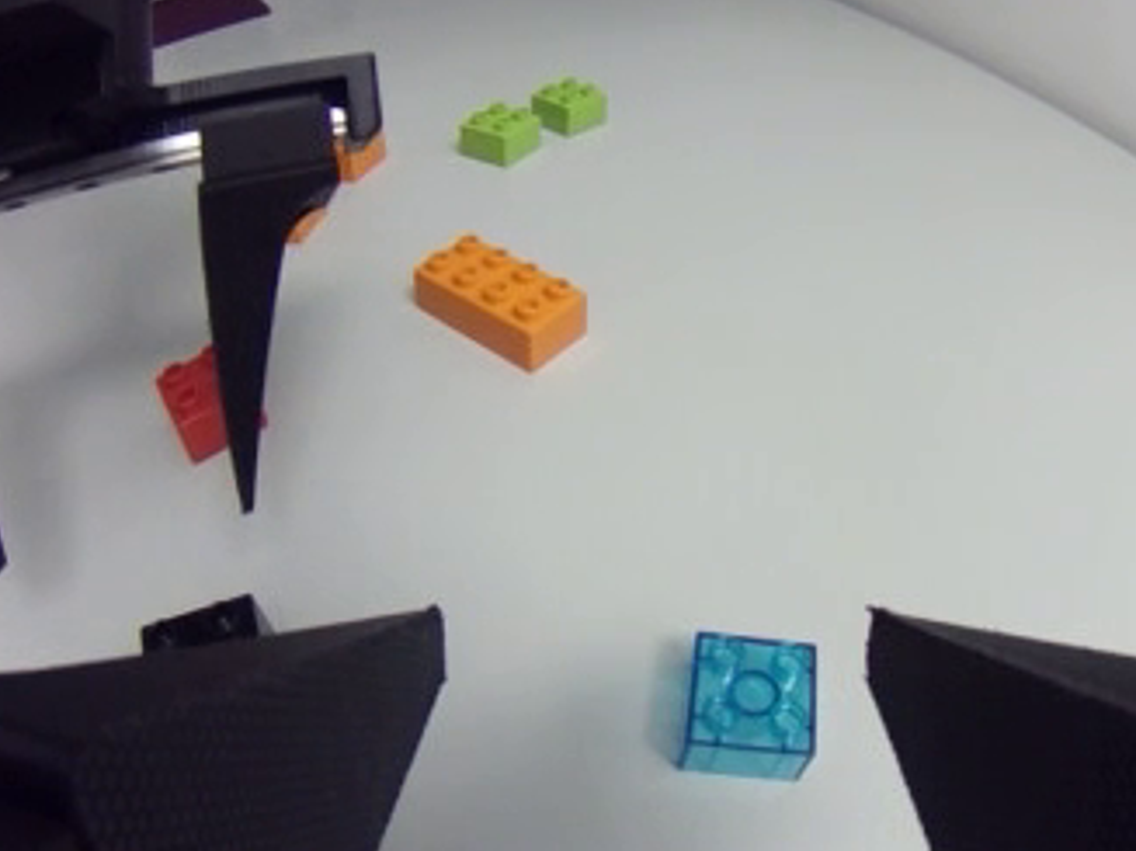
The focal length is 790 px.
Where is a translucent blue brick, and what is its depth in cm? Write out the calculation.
Pixel: (755, 703)
Edges: (685, 700), (813, 714)
Size in the image = √((813 − 685)² + (714 − 700)²) = 129 px
Actual size ≈ 3.1 cm
Depth = focal length × actual size ÷ size in the image = 790 × 3.1 ÷ 129 = 19.0 cm
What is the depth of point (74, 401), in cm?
25.1
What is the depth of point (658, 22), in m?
0.61
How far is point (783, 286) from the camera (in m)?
0.34
